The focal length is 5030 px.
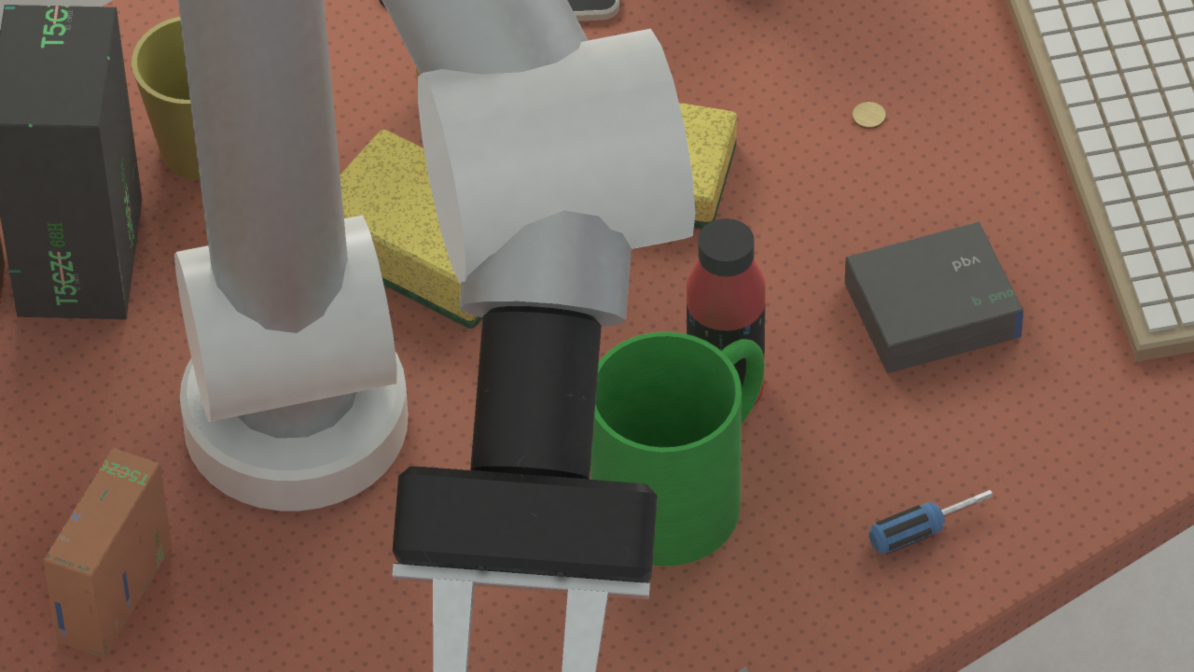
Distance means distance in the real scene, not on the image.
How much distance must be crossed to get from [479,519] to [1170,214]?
803 mm

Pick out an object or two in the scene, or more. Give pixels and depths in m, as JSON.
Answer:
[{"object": "mug", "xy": [677, 433], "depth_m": 2.752}, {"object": "coin", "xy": [868, 115], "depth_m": 2.915}]

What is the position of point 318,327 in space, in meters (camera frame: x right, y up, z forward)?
(-0.147, 0.005, 2.665)

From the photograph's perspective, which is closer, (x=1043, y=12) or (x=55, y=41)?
(x=55, y=41)

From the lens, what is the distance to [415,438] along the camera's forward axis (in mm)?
2774

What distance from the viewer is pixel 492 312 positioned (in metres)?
2.176

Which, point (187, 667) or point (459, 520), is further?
point (187, 667)

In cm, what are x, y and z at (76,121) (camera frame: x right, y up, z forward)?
(-27.9, 11.5, 270.5)

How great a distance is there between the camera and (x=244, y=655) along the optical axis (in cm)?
268.4

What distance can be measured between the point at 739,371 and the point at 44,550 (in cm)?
39.0

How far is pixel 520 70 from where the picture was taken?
85.44 inches

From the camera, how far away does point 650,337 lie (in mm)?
2687

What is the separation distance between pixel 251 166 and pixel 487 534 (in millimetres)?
468

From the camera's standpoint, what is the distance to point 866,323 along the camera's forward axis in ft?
9.228

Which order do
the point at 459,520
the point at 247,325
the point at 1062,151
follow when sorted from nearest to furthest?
the point at 459,520 → the point at 247,325 → the point at 1062,151

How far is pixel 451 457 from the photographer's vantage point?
108.86 inches

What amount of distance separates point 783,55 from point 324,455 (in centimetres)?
41.1

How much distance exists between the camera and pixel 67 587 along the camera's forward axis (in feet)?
8.674
